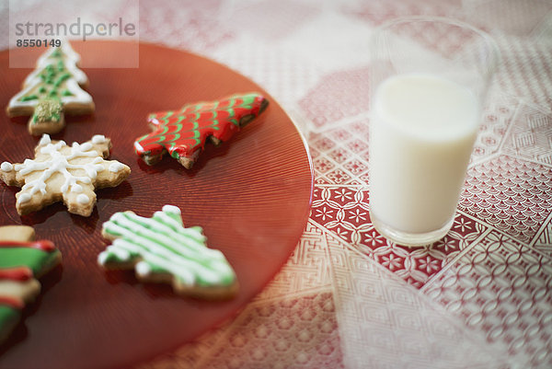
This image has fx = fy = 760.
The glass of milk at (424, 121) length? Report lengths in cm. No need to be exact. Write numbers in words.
Twelve centimetres.
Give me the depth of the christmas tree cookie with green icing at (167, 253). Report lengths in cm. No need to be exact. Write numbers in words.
Thirty-seven centimetres.
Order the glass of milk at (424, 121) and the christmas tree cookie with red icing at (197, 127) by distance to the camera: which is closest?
The glass of milk.
